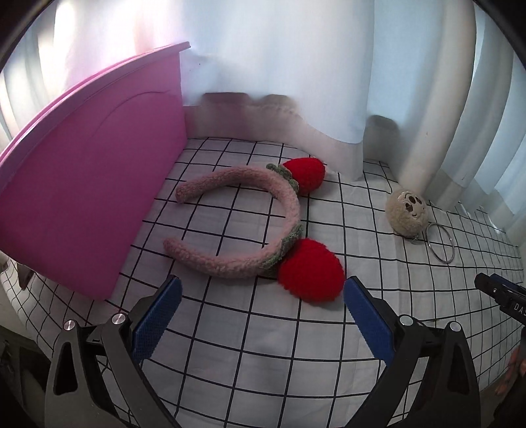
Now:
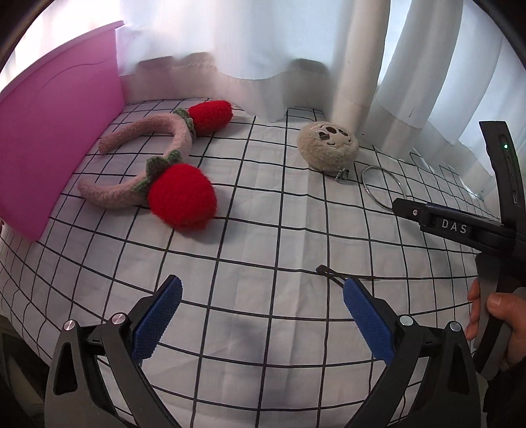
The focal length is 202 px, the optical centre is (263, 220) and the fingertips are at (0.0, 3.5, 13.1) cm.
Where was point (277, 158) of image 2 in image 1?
[369, 223]
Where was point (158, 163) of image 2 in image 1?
[291, 241]
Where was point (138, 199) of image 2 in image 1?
[262, 271]
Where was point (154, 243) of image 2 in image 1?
[284, 314]
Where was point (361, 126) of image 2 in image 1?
[426, 189]
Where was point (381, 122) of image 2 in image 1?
[439, 183]
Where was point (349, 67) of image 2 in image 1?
[426, 139]
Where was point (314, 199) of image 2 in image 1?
[401, 262]
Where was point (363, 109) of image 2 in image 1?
[432, 176]
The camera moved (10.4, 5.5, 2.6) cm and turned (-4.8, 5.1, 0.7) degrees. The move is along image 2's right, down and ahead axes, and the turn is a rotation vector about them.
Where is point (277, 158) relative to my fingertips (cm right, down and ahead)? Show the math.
Match in image 1: (369, 223)
Lens distortion: too large to triangulate
Estimated depth: about 23.0 cm
Right of the camera: about 1.6 cm
Down from the camera: about -7.3 cm
Offset = (right, down, depth) - fingertips = (1.6, -7.3, 23.0) - (0.0, 3.5, 13.1) = (1.6, -10.8, 9.9) cm
Between the fingers? no
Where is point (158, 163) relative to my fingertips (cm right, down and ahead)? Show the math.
Match in image 1: (291, 241)
Lens distortion: too large to triangulate
Estimated depth: about 15.8 cm
Right of the camera: about -9.5 cm
Down from the camera: about -5.1 cm
Offset = (right, down, depth) - fingertips = (-9.5, -5.1, 15.8) - (0.0, 3.5, 13.1) = (-9.5, -8.6, 2.7) cm
Between the fingers? no
